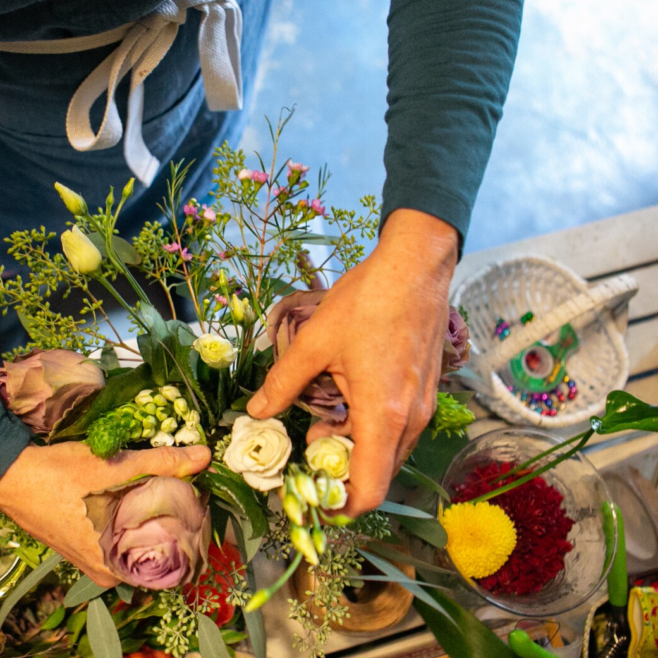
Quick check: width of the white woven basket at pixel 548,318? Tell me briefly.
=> My estimate is 179 millimeters.
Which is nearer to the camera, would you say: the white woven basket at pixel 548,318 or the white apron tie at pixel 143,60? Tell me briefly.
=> The white apron tie, I think.
